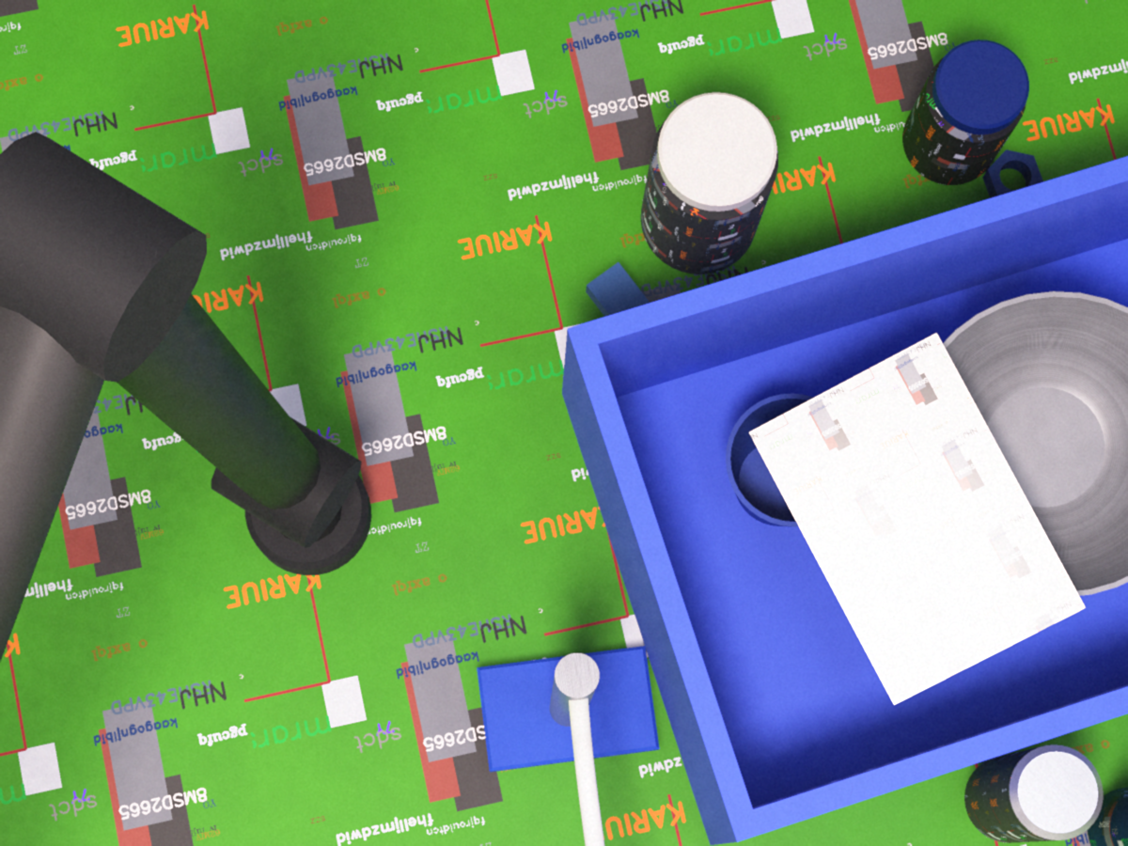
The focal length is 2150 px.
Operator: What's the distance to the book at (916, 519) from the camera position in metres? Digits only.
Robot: 1.23
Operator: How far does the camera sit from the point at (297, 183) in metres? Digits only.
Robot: 1.41
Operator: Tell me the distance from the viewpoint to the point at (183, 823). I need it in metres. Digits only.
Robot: 1.32
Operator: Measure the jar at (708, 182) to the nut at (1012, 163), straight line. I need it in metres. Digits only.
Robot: 0.26
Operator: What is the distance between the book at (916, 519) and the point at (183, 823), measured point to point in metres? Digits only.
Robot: 0.49
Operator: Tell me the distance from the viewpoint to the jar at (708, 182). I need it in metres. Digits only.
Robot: 1.26
